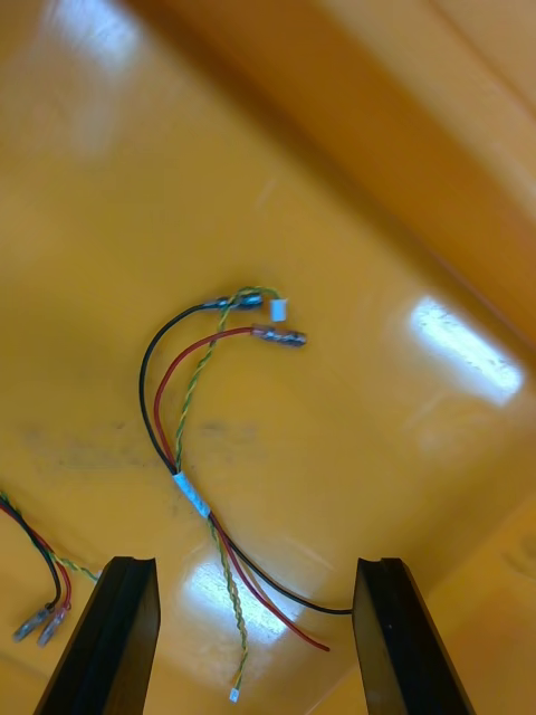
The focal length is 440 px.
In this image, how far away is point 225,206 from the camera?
0.161 metres

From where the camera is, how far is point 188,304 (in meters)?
0.169

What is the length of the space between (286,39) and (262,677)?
269 millimetres

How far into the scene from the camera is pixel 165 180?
0.516ft

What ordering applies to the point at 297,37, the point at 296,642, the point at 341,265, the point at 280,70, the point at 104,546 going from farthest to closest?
1. the point at 296,642
2. the point at 104,546
3. the point at 341,265
4. the point at 280,70
5. the point at 297,37

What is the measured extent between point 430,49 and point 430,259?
0.087m

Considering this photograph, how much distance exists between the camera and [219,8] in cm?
12.6

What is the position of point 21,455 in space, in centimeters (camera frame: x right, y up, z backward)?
(-9.8, -4.1, -18.1)

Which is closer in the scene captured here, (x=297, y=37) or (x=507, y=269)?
(x=297, y=37)

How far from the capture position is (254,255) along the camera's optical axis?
0.545ft

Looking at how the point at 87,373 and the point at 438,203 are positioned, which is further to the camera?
the point at 87,373

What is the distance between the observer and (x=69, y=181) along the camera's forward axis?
156 millimetres

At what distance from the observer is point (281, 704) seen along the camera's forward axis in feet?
0.748

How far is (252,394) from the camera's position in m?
0.180

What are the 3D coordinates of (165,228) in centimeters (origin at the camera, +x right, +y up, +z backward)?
(-3.4, 4.7, -16.2)

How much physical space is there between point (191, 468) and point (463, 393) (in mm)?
120

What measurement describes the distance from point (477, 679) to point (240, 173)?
0.719ft

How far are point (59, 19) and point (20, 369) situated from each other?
0.401ft

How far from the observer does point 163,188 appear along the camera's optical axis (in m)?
0.158

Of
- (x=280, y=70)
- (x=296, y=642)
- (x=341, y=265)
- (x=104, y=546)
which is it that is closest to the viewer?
(x=280, y=70)

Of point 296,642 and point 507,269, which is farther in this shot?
point 296,642

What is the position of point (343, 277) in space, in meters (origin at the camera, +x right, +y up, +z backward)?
(0.033, 0.031, -0.170)
